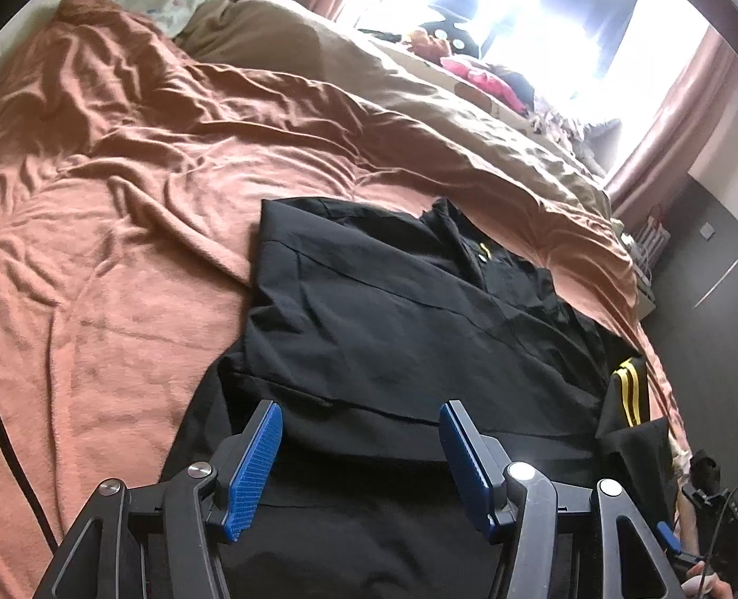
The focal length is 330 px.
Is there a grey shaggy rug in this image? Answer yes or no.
No.

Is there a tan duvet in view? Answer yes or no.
Yes.

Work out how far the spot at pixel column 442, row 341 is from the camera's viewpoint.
0.282 m.

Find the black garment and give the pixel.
column 382, row 314

